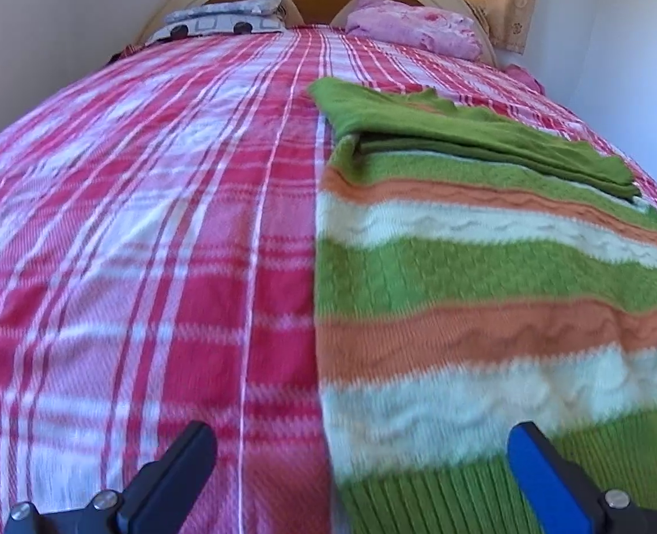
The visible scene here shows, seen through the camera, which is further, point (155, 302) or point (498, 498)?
point (155, 302)

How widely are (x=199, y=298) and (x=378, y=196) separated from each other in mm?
131

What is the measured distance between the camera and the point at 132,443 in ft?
0.353

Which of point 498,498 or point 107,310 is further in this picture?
point 107,310

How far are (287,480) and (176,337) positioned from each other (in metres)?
0.078

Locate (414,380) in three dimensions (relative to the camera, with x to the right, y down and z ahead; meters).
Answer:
(0.034, 0.045, 0.131)

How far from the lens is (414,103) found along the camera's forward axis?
43.5 centimetres

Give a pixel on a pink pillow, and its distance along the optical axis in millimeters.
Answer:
[412, 28], 1179 millimeters

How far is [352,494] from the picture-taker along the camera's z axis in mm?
101

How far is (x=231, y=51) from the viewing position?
795mm

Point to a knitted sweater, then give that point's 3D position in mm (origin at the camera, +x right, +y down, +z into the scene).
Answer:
(487,276), at (84, 3, 173)

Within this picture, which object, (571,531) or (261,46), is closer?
(571,531)

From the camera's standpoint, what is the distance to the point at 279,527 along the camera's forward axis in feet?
0.307

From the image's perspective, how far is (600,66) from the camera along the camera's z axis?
140.1 cm

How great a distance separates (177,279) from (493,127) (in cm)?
35.1

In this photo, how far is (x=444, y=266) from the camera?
0.177 metres

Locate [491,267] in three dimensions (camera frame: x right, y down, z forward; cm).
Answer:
(8.9, -0.2, 17.9)

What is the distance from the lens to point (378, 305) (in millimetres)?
159

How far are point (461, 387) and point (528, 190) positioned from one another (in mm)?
196

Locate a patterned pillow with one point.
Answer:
(225, 22)
